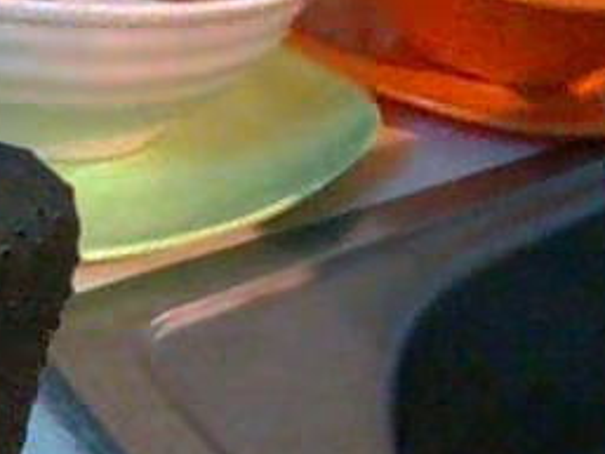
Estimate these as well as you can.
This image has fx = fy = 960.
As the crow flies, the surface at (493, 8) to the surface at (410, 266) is 12 cm.
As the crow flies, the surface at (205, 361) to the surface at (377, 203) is 10 cm.
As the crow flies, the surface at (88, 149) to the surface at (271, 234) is 6 cm.
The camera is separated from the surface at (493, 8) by 35 cm.
